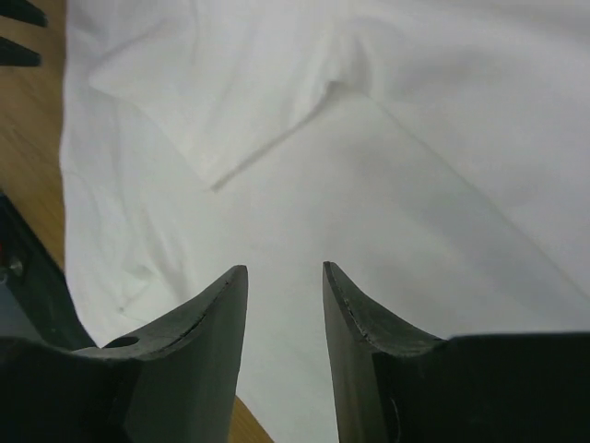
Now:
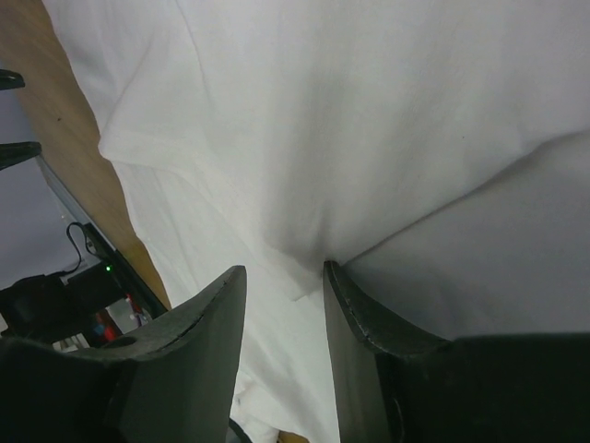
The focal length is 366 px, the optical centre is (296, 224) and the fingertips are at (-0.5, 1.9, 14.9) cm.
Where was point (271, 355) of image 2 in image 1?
[169, 250]
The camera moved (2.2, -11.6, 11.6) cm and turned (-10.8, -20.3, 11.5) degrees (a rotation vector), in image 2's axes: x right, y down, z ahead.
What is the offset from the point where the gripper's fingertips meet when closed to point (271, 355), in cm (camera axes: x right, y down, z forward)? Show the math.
In image 1: (169, 250)
Lens distortion: small
With the camera's turn undone = (169, 250) rotated by (10.8, 20.3, -11.5) degrees = (303, 192)
Parallax in y = 192 - 355 = -163 px
Pixels from centre = 192 - 224 = -32 px
Depth = (focal length * move down - pixels from centre * move ahead) / parallax = (366 * (-11.6) - (-32) * 11.6) / (-163) = (-4245.6 - (-371.2)) / (-163) = -3874.4 / (-163) = 23.8 cm
Right of the camera = (x - centre x) * depth / focal length = (271 - 296) * 23.8 / 366 = -1.6 cm
Down from the camera = (y - centre y) * depth / focal length = (355 - 224) * 23.8 / 366 = 8.5 cm
From the fingertips = (right, down, depth) - fingertips = (-1.6, 8.5, 23.8) - (-0.5, 1.9, 14.9) = (-1.1, 6.6, 8.9) cm
Between the fingers? no
